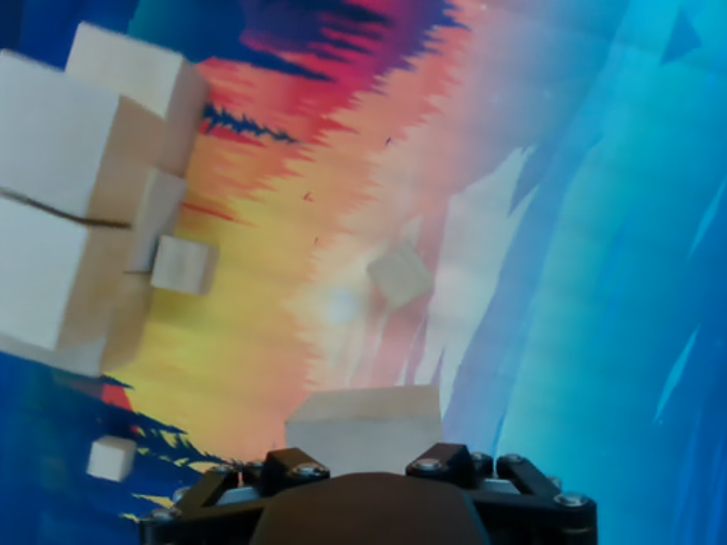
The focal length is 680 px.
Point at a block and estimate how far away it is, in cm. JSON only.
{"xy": [65, 149], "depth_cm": 31.3}
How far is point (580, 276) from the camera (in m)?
0.432
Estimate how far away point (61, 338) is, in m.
0.321
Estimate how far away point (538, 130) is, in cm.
42.7
